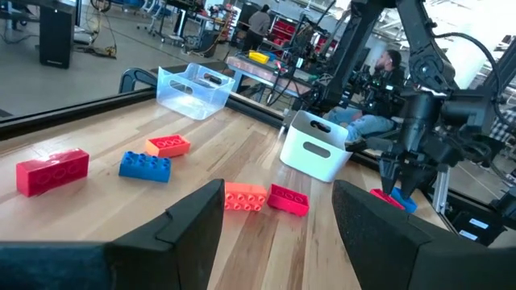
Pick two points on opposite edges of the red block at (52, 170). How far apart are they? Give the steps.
Real span ≈ 3.6 cm
Opposite edges: (49, 156), (57, 187)
Apparent span = √((57 - 49)² + (187 - 156)²) = 32 px
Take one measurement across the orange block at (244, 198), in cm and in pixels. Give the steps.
Real span ≈ 3.6 cm
Opposite edges: (244, 209), (246, 184)
Apparent span = √((246 - 244)² + (209 - 184)²) = 25 px
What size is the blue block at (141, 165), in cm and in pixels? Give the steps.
Real span ≈ 6.3 cm
Opposite edges: (121, 163), (170, 170)
Apparent span = √((170 - 121)² + (170 - 163)²) = 49 px
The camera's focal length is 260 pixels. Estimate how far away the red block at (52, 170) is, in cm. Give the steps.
Depth = focal length × real span / apparent span = 260 × 3.6 / 32 = 29.2 cm
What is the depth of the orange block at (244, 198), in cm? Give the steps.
Depth = focal length × real span / apparent span = 260 × 3.6 / 25 = 37.4 cm
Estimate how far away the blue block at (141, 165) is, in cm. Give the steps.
Depth = focal length × real span / apparent span = 260 × 6.3 / 49 = 33.4 cm
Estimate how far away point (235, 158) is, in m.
0.502
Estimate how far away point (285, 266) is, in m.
0.300
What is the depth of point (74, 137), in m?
0.380
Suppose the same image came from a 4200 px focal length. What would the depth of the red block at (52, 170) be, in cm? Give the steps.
Depth = focal length × real span / apparent span = 4200 × 3.6 / 32 = 472.5 cm
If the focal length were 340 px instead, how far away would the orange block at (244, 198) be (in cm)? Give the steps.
Depth = focal length × real span / apparent span = 340 × 3.6 / 25 = 49.0 cm
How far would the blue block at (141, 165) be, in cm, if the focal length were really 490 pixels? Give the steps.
Depth = focal length × real span / apparent span = 490 × 6.3 / 49 = 63.0 cm
